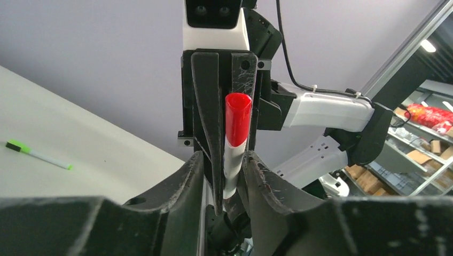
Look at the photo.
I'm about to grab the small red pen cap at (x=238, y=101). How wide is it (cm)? 1.2
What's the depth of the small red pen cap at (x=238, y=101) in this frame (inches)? 4.1
